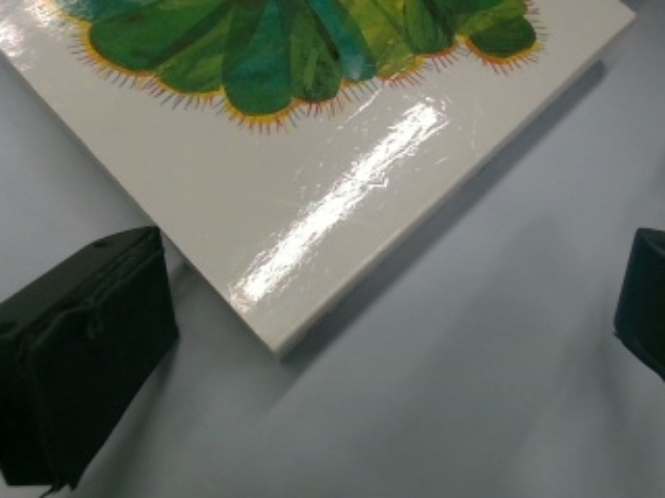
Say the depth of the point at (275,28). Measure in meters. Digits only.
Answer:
0.097
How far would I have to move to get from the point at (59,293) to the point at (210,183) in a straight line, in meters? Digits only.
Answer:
0.032
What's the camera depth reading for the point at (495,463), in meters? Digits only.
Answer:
0.091
